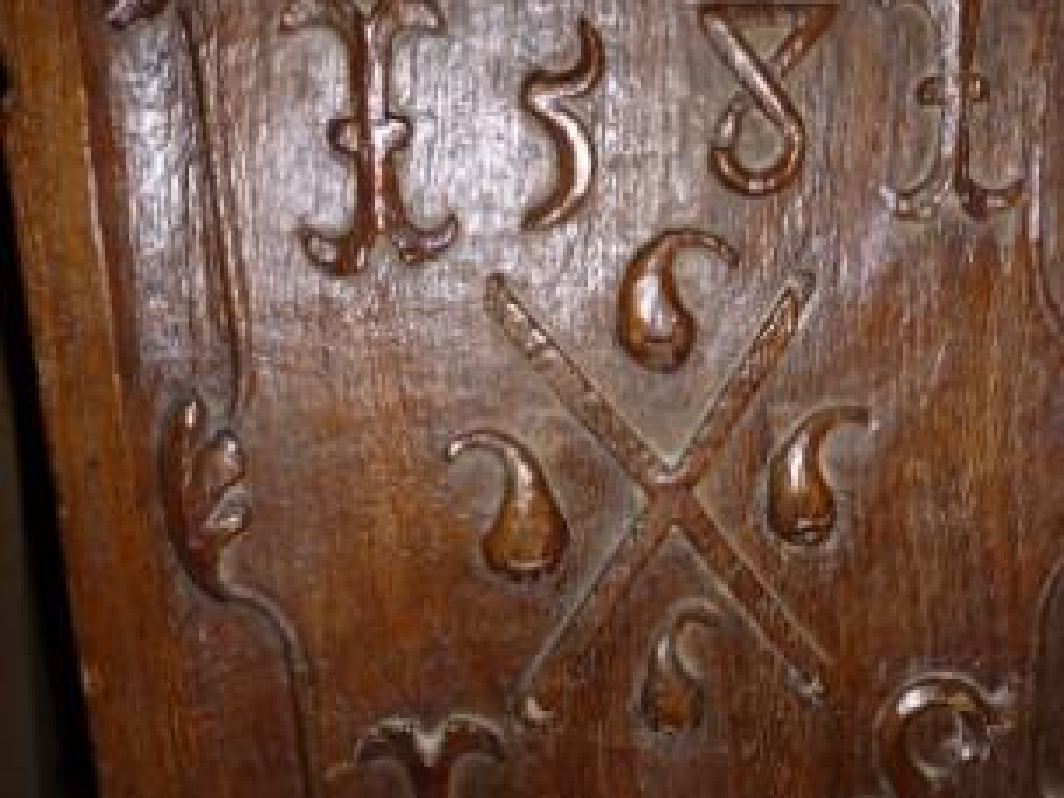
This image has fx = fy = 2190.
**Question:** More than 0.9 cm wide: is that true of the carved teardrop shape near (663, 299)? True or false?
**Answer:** true

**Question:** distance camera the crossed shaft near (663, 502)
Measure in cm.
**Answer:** about 61.6 cm

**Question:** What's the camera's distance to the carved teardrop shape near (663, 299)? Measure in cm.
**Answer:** about 60.6 cm

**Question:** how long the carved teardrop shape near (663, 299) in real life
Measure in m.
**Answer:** about 0.040 m

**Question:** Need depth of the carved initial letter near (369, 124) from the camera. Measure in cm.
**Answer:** about 59.0 cm

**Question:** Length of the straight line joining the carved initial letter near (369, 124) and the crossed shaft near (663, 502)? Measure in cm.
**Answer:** about 13.4 cm

